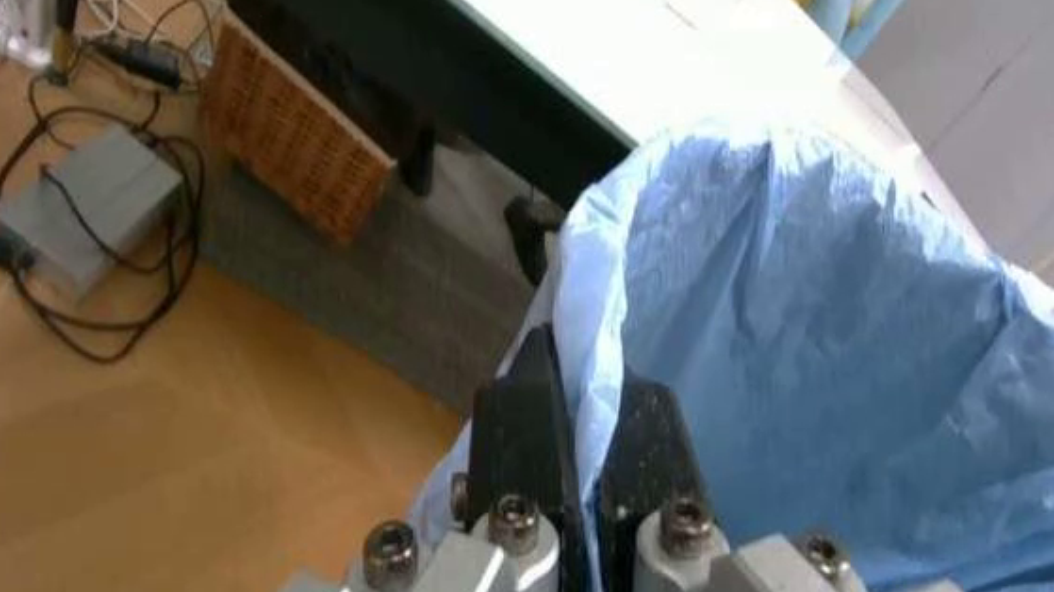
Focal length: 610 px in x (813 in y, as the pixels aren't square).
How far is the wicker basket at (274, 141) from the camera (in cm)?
98.7
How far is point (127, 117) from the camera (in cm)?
107.1
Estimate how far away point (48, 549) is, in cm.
71.5
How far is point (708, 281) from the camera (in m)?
0.188
